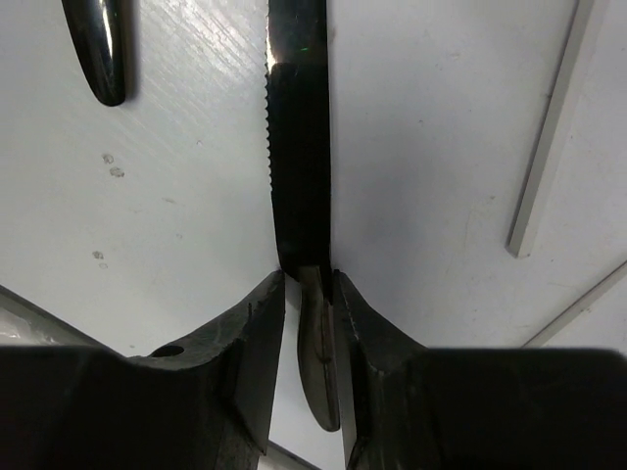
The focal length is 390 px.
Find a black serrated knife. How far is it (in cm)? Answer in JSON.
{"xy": [299, 131], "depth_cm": 11.6}
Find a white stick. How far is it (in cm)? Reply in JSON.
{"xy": [552, 149], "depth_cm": 11.4}
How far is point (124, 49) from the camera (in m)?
0.106
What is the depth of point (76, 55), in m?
0.109
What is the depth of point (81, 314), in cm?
16.5
